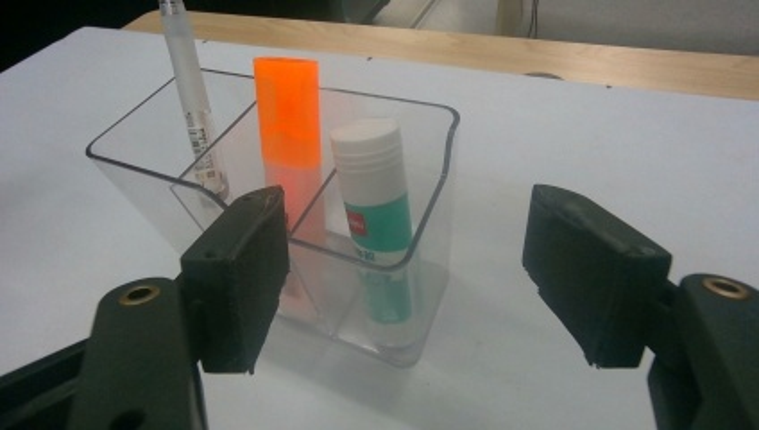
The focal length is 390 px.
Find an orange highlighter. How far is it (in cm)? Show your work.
Position in the image: (289, 115)
Edge pixels: (261, 145), (321, 141)
Apparent span = sqrt((321 - 261)**2 + (145 - 141)**2) = 60 px
Actual span ~ 2.5 cm
Distance from the camera = focal length * actual span / apparent span = 390 * 2.5 / 60 = 16.2 cm
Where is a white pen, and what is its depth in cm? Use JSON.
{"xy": [190, 81], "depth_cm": 16.8}
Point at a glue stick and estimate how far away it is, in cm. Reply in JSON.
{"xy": [373, 180], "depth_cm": 13.8}
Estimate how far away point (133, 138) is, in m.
0.16
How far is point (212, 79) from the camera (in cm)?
17.3
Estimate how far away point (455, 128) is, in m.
0.13
